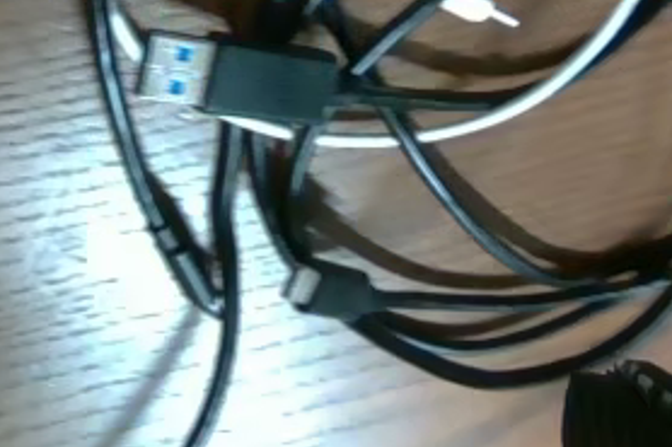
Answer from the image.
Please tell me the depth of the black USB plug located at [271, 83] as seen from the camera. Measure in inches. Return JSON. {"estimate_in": 6}
